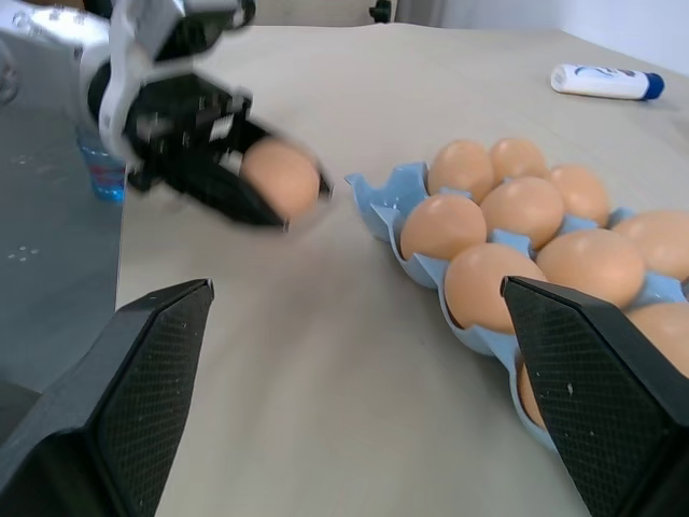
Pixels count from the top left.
Query: Let me check the distance from the spot at 571,250 to the spot at 608,375.
Options: 3.9 inches | 8.1 inches | 5.6 inches | 2.7 inches
Result: 5.6 inches
Query: Say the depth of the spot at 641,501.
Options: 1.2 inches | 2.4 inches
Result: 2.4 inches
Query: How far apart, point to point, are the spot at 619,249 and the spot at 138,54?
Options: 4.8 inches | 17.9 inches | 9.2 inches
Result: 9.2 inches
